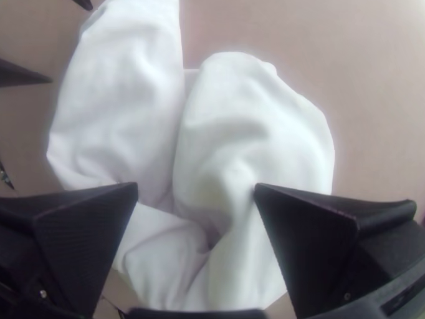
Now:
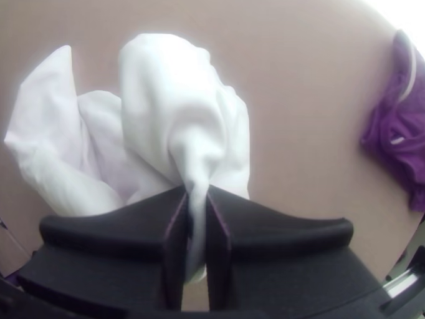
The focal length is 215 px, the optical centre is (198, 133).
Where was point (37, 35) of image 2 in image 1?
out of view
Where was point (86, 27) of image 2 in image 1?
out of view
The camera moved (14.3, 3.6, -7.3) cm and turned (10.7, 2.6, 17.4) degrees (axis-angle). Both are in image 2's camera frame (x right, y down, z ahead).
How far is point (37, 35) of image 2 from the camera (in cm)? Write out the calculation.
In image 1: out of view, so can't triangulate
Depth ≈ 28.7 cm
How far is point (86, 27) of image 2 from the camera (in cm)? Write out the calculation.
In image 1: out of view, so can't triangulate
Depth ≈ 27.3 cm
